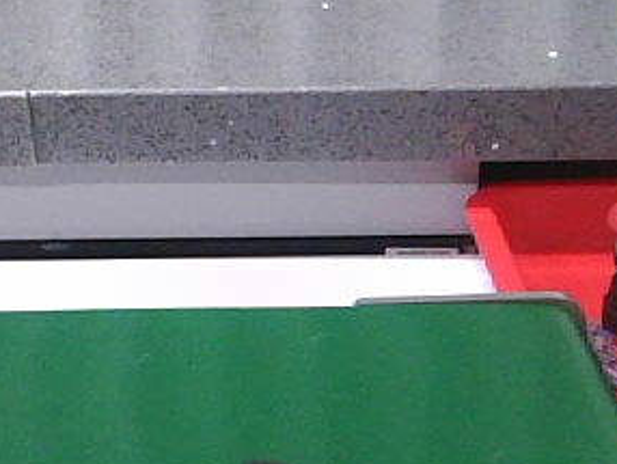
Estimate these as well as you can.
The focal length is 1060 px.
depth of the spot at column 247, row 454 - 0.30 metres
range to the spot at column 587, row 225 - 0.55 metres
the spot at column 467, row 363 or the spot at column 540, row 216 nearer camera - The spot at column 467, row 363
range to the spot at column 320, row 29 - 0.60 metres
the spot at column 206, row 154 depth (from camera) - 0.53 metres
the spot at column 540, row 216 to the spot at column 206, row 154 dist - 0.17 metres
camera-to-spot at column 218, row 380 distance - 0.33 metres
